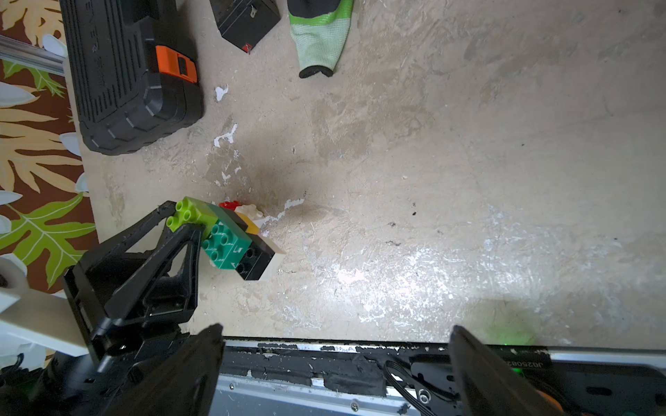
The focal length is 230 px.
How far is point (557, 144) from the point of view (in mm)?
203

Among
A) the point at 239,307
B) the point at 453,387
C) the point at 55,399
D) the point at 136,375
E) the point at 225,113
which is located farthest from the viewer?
the point at 239,307

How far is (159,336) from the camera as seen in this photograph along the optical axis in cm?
19.5

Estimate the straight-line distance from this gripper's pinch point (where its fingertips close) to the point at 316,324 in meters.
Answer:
0.263

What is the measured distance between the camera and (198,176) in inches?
16.60

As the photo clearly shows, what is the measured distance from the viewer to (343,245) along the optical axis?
0.999 ft

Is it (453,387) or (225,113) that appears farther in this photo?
(225,113)

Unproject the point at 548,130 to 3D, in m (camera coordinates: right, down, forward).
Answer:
(0.191, -0.063, 0.205)

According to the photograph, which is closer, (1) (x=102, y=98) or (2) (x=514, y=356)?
(2) (x=514, y=356)

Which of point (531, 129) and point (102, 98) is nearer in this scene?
point (531, 129)

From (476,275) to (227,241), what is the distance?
246 mm

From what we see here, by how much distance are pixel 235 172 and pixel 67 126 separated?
68.0 cm

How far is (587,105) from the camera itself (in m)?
0.193

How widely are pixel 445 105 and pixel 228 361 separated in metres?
0.510

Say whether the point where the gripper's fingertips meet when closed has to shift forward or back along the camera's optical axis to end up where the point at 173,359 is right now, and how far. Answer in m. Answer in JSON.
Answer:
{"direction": "back", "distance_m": 0.021}

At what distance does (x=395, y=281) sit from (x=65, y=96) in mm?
1006

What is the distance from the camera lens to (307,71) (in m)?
0.281

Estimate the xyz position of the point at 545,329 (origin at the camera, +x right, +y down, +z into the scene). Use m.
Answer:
(0.201, 0.107, 0.219)

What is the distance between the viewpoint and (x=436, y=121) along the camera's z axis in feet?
0.800

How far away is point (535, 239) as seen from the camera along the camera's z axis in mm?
216

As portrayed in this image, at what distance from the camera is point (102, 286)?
190 mm

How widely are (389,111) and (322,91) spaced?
3.64 inches

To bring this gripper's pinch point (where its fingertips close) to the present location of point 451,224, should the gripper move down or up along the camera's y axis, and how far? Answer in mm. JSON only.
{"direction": "up", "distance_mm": 34}

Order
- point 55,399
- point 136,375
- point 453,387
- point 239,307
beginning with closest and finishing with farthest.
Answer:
1. point 55,399
2. point 136,375
3. point 453,387
4. point 239,307

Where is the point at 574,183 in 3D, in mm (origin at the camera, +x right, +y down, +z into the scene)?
(209, -19, 201)

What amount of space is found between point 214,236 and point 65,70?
32.62 inches

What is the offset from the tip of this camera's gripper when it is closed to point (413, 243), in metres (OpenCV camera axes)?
(0.092, -0.012, 0.170)
